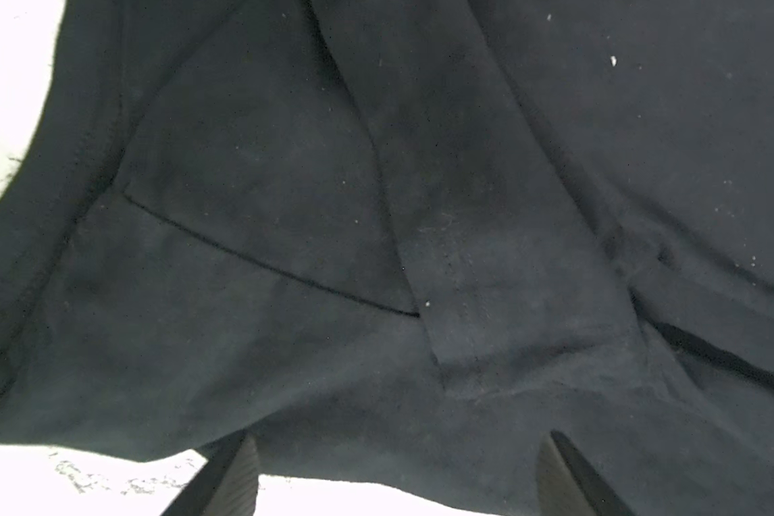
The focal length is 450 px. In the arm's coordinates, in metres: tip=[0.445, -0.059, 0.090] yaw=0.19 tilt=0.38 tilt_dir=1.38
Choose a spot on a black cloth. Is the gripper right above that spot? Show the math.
Black cloth: at (469, 172)
Where the gripper would land: (362, 322)
Gap right in the picture ≈ 0.034 m
Gap up in the picture ≈ 0.050 m
Picture right, in the arm's axes = (cos(yaw), sin(yaw)) = (cos(0.19), sin(0.19)) = (0.982, 0.189)
Picture up, in the arm's axes = (-sin(yaw), cos(yaw)) = (-0.189, 0.982)
Move = gap right × picture right + gap up × picture up = 0.034 × (0.982, 0.189) + 0.050 × (-0.189, 0.982) = (0.024, 0.056) m
Goal = tip + move = (0.445, -0.059) + (0.024, 0.056) = (0.469, -0.003) m
Length of the move = √(0.024² + 0.056²) = 0.061 m
Lined up (within 0.02 m)? 0.061 ≥ 0.02, so no
